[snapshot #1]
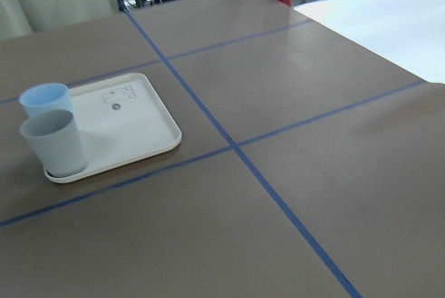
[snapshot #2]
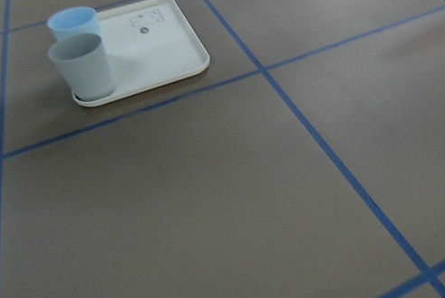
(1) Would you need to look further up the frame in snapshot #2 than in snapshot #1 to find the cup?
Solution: yes
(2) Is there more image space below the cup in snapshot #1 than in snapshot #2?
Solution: no
